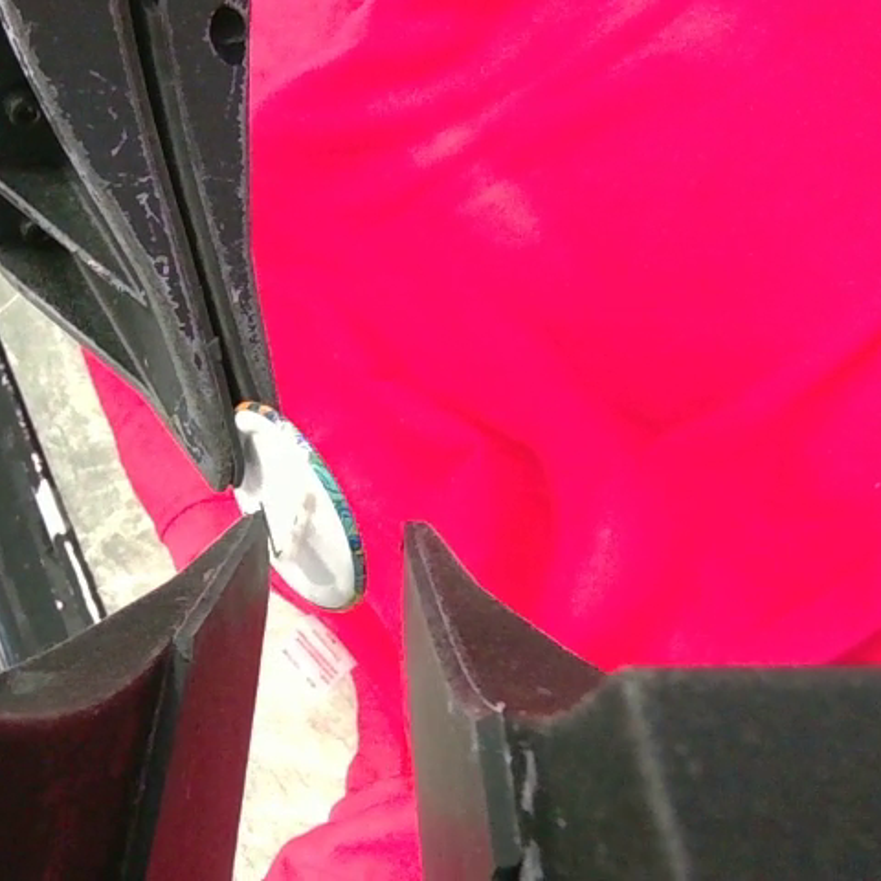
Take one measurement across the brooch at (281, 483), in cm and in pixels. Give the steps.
Actual size ≈ 4.2 cm
Opposite edges: (239, 407), (351, 607)
Apparent size = sqrt((351 - 239)^2 + (607 - 407)^2) = 229 px
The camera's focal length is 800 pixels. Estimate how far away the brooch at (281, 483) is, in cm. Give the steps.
Distance from the camera = focal length * actual size / apparent size = 800 * 4.2 / 229 = 14.7 cm
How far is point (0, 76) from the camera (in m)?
0.15
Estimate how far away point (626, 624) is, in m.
0.24
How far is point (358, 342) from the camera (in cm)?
32.3
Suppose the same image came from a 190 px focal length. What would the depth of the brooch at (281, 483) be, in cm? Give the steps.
Distance from the camera = focal length * actual size / apparent size = 190 * 4.2 / 229 = 3.5 cm
